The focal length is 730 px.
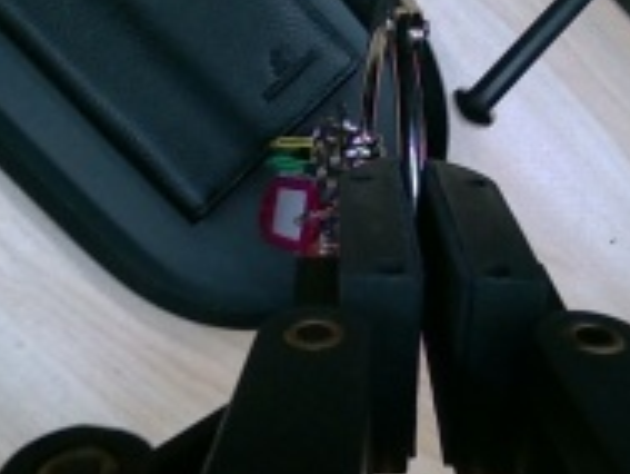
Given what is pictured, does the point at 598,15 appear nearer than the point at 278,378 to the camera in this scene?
No

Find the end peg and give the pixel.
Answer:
(541, 38)

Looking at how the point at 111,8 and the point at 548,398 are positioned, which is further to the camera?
the point at 111,8

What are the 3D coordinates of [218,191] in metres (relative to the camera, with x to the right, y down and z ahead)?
(-0.039, -0.019, 0.300)

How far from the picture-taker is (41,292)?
0.303 metres

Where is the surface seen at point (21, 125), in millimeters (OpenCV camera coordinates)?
(-117, -45, 294)

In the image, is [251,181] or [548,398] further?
[251,181]

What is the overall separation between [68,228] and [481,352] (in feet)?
0.817

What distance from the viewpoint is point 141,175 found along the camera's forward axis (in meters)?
0.299

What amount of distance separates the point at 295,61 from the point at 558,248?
0.143m

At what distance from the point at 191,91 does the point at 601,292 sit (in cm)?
20.1

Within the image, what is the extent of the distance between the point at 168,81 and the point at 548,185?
17.0 cm

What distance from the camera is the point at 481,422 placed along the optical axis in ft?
0.270

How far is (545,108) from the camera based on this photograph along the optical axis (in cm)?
31.5

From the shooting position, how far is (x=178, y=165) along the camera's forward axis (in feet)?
0.980

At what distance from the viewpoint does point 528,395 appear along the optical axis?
7.6 centimetres

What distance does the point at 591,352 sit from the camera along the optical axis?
0.070m

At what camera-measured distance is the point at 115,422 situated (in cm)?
31.0
